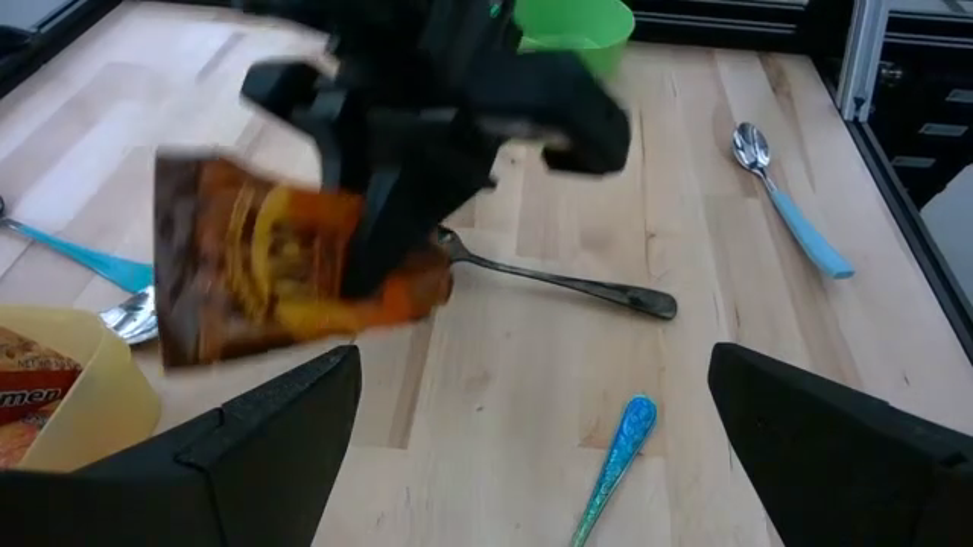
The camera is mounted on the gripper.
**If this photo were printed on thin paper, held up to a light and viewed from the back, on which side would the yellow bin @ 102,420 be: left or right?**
Right

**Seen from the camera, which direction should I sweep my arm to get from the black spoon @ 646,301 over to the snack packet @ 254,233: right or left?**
Left

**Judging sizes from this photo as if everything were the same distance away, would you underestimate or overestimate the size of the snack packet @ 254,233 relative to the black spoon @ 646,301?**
Overestimate

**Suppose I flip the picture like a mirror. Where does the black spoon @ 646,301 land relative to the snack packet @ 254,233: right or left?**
Left

